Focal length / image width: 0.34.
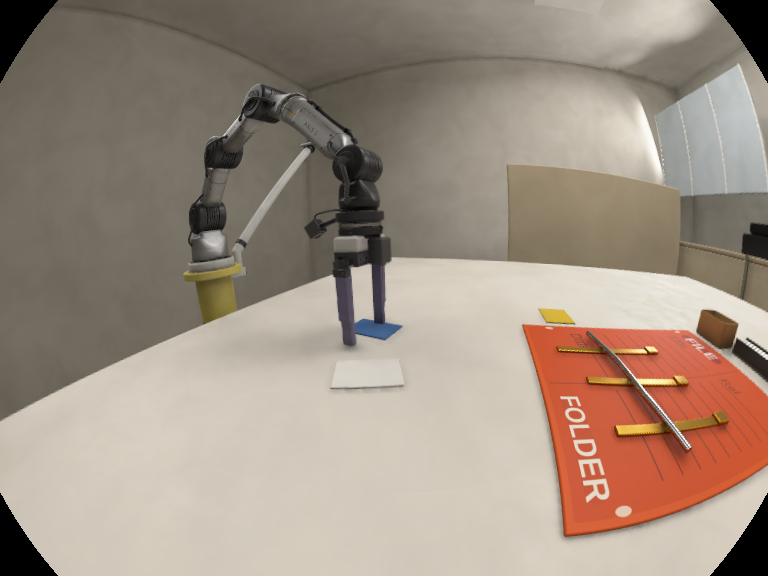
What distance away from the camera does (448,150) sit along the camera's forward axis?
2497mm

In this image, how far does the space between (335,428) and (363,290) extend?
48.8cm

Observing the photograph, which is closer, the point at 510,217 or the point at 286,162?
the point at 510,217

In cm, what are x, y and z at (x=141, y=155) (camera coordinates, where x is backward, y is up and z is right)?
(-117.7, 99.3, -181.7)

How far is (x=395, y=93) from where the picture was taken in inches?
98.60

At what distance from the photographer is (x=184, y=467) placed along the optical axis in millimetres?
132

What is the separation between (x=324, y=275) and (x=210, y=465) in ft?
11.025

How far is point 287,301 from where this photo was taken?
1.959ft

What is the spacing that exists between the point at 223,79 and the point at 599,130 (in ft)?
12.903

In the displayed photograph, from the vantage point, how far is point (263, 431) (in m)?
0.193

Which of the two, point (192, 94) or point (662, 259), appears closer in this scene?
point (662, 259)

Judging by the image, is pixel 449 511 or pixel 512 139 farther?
pixel 512 139

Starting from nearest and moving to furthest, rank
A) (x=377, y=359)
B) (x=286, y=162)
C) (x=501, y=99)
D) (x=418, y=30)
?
(x=377, y=359) → (x=418, y=30) → (x=501, y=99) → (x=286, y=162)

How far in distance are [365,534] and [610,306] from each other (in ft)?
2.129

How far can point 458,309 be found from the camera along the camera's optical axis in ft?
1.655

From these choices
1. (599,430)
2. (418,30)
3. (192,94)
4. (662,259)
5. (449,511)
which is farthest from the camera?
(418,30)

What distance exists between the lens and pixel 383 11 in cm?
138.9

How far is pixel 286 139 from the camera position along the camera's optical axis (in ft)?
8.852

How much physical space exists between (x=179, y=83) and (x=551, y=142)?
3.606m

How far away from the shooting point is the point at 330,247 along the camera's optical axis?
3.291 m

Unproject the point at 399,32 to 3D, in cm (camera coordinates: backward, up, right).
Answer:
(-171.7, 253.4, 15.4)

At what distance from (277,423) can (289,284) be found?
10.039 feet

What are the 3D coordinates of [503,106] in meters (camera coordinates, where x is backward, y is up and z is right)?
(-2.141, 1.951, 1.285)
